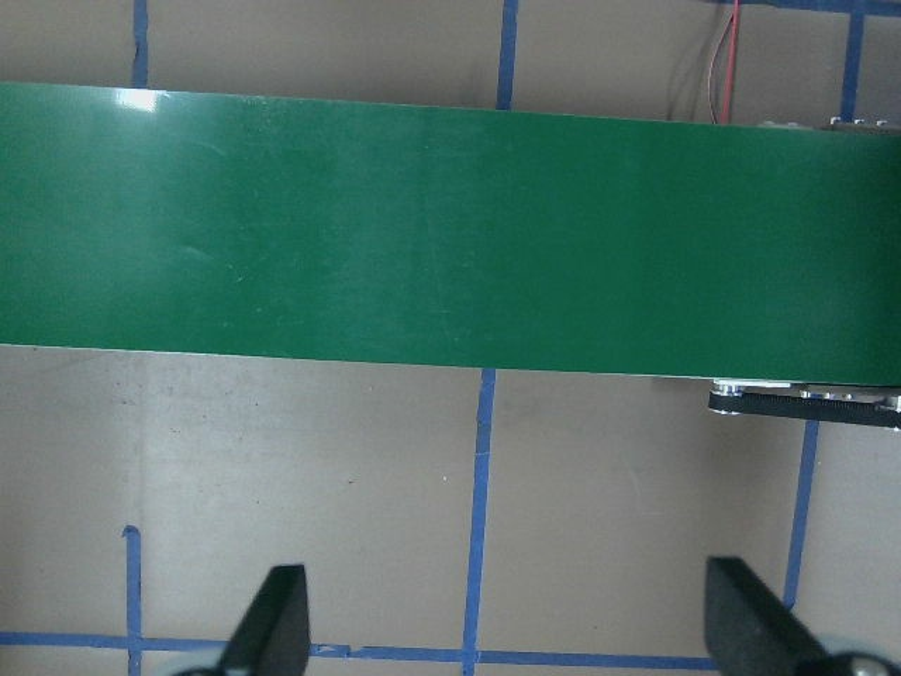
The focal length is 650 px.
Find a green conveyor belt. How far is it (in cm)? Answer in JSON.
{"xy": [217, 224], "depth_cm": 37.5}
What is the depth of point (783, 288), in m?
0.388
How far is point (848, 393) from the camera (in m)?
0.405
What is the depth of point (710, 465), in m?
0.476
